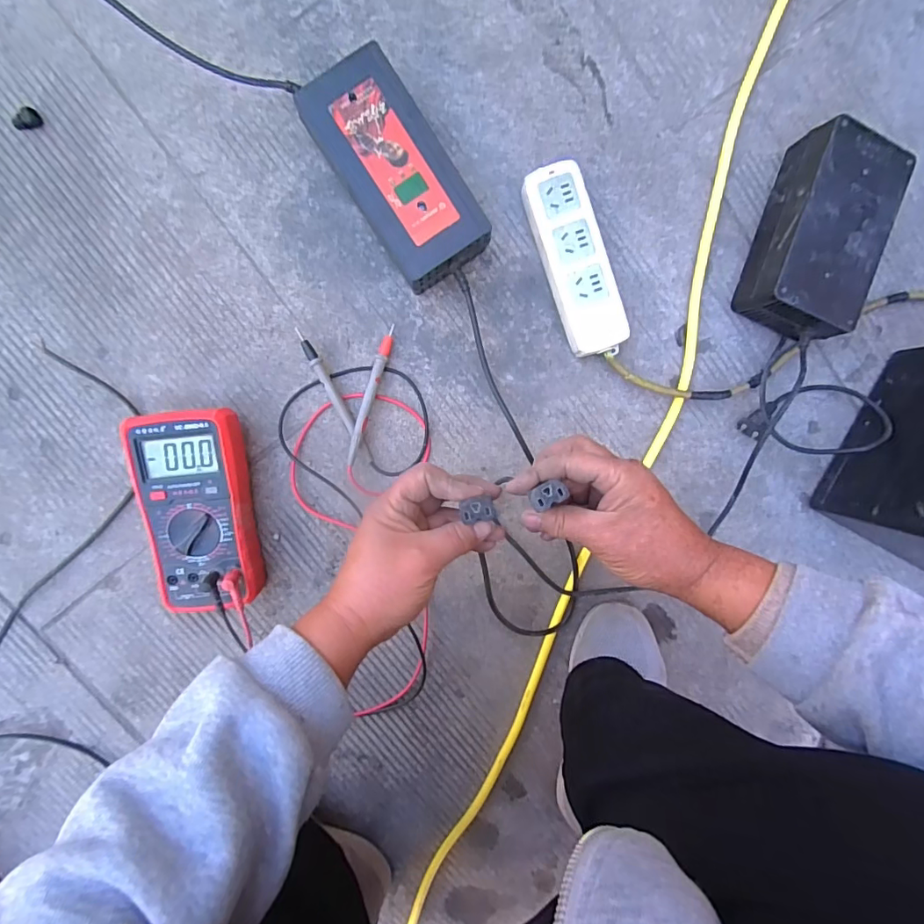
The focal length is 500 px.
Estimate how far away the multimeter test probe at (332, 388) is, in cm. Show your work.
Endpoints: (296, 328), (371, 462)
True size ≈ 14.5 cm
Size in pixels = sqrt((371 - 296)^2 + (462 - 328)^2) = 154 px
Distance from the camera = focal length * true size / size in pixels = 500 * 14.5 / 154 = 47.1 cm
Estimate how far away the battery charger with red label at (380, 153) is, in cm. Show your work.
Endpoints: (330, 67), (455, 267)
True size ≈ 20.8 cm
Size in pixels = sqrt((455 - 330)^2 + (267 - 67)^2) = 236 px
Distance from the camera = focal length * true size / size in pixels = 500 * 20.8 / 236 = 44.1 cm
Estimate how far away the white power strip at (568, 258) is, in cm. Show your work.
Endpoints: (545, 165), (605, 353)
True size ≈ 18.5 cm
Size in pixels = sqrt((605 - 545)^2 + (353 - 165)^2) = 197 px
Distance from the camera = focal length * true size / size in pixels = 500 * 18.5 / 197 = 47.0 cm
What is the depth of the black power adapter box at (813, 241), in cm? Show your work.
Endpoints: (863, 123), (784, 337)
True size ≈ 21.0 cm
Size in pixels = sqrt((863 - 784)^2 + (337 - 123)^2) = 228 px
Distance from the camera = focal length * true size / size in pixels = 500 * 21.0 / 228 = 46.1 cm
